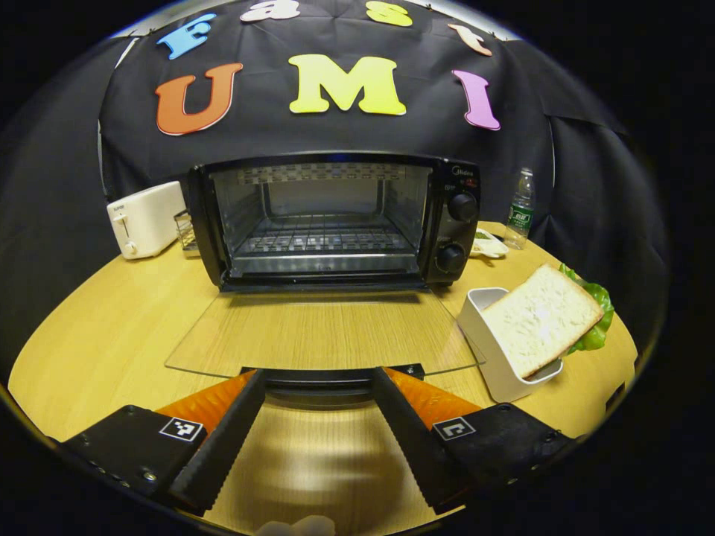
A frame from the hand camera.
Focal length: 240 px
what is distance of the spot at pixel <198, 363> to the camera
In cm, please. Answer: 17.4
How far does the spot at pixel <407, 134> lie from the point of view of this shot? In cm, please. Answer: 54.6
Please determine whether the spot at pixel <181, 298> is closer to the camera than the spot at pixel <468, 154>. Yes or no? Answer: yes
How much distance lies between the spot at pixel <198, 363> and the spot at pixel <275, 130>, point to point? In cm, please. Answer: 60.1
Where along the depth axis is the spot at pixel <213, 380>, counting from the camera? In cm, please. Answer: 16.2
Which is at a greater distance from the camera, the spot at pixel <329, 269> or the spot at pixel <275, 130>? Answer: spot at pixel <275, 130>
